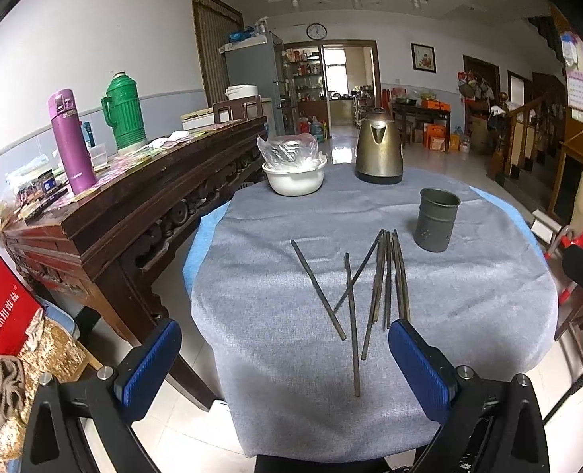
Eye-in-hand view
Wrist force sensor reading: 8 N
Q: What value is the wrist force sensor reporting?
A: The wrist force sensor is reporting 8 N.
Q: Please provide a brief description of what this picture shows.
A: The picture shows a robot's gripper with blue-tipped fingers in front of a cloth-covered table holding several dark sticks and various containers, with a carved wooden console to the left.
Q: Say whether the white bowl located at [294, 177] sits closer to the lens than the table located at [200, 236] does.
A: Nope
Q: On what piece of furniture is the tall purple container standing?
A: The tall purple container is standing on the dark carved wooden console.
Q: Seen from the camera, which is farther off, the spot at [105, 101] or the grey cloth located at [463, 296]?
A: spot at [105, 101]
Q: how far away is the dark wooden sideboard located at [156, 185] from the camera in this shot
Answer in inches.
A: 17.4
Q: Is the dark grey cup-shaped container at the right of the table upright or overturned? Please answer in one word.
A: Upright
